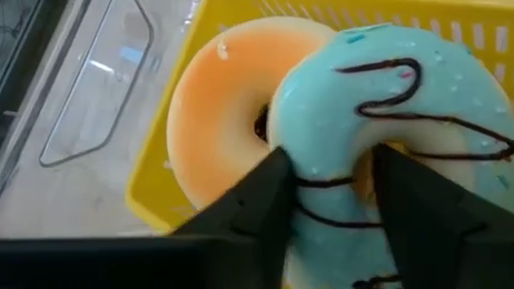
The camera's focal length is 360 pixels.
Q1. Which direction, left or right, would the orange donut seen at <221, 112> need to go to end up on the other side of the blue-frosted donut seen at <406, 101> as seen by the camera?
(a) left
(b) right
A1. (b)

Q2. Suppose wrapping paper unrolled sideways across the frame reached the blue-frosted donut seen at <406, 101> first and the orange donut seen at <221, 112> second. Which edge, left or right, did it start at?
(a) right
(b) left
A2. (a)

